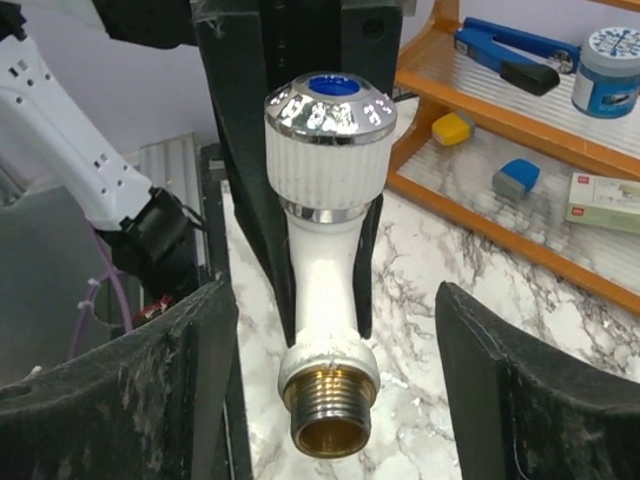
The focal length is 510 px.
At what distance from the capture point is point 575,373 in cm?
7.9

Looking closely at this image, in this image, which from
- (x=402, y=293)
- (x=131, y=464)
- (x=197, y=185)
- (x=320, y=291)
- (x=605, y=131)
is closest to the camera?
(x=131, y=464)

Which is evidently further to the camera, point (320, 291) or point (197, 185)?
point (197, 185)

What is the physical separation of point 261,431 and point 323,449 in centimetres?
43.6

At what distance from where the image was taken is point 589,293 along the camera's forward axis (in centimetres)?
55.8

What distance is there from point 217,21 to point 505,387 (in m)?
0.14

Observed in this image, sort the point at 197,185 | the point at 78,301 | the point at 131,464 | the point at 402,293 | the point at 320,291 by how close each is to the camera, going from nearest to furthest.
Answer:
the point at 131,464 → the point at 320,291 → the point at 402,293 → the point at 78,301 → the point at 197,185

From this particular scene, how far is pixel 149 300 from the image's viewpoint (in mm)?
655

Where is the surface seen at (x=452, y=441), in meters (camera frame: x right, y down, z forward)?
(0.129, 0.195, 0.492)

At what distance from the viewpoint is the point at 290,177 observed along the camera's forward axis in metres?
0.14

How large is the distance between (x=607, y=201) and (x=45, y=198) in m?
0.80

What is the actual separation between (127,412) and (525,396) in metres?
0.06

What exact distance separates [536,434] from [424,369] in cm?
49.8

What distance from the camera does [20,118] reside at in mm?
456

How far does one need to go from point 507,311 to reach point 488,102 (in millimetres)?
238

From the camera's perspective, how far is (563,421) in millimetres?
55

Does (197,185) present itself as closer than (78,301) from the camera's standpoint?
No

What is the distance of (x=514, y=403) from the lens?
0.07m

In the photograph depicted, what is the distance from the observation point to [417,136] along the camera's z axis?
727 mm

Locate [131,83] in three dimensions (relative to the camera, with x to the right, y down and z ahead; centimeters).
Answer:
(-27.9, -23.4, 77.2)

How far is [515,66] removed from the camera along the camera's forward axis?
0.55 metres

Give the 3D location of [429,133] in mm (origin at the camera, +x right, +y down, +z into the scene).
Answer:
(162, -156, 741)

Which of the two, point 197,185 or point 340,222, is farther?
point 197,185
